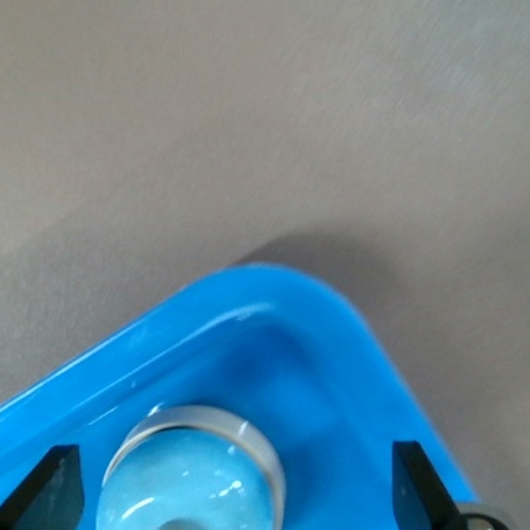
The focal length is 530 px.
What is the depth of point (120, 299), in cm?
19.1
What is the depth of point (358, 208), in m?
0.179
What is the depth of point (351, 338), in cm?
15.1
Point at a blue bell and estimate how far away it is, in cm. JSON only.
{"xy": [190, 495], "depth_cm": 16.0}
